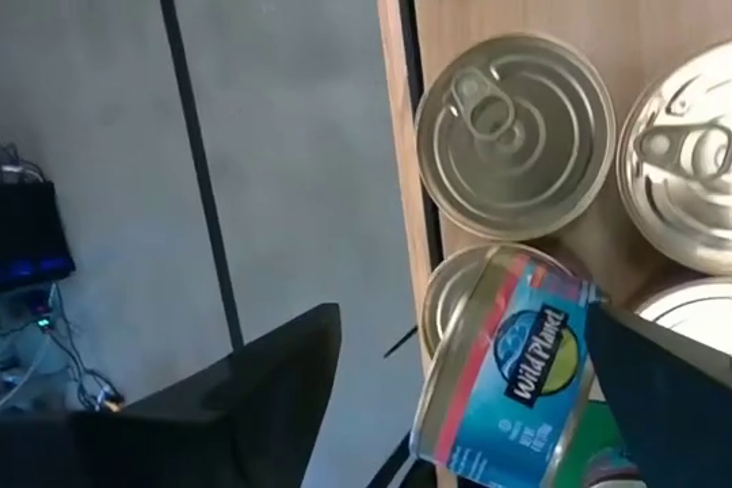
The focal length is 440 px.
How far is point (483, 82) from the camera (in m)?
0.187
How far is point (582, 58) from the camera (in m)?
0.168
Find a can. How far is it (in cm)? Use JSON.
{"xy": [514, 113], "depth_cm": 18.4}
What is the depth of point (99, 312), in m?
2.082
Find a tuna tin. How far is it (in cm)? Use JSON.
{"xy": [511, 374], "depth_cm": 14.7}
